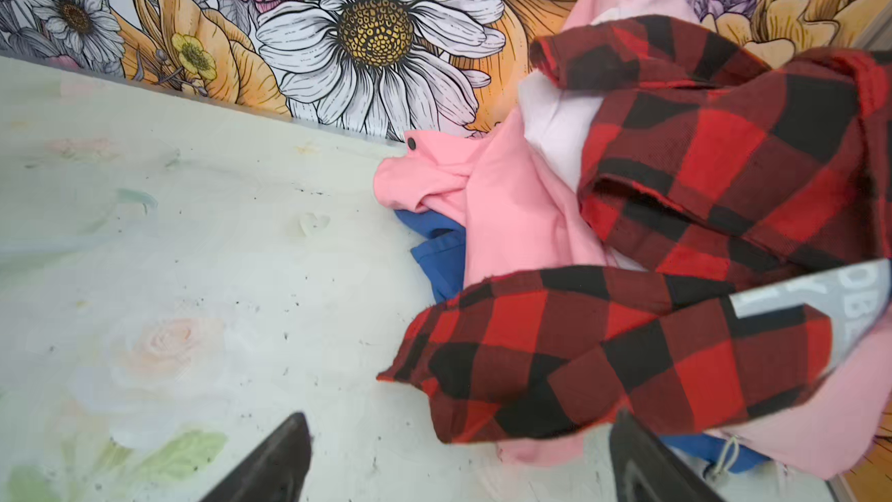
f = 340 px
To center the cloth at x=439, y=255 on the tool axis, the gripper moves 1.7 cm to the left and 8.5 cm down.
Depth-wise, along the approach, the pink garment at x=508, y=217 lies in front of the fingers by 19.7 cm.
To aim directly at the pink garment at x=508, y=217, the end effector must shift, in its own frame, down.
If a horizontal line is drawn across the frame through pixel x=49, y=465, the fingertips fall above it.
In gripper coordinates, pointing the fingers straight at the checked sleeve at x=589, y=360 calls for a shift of 7.7 cm to the right and 6.2 cm down.
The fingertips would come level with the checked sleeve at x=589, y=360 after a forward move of 8.2 cm.
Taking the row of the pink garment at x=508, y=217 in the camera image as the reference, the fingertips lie below it.
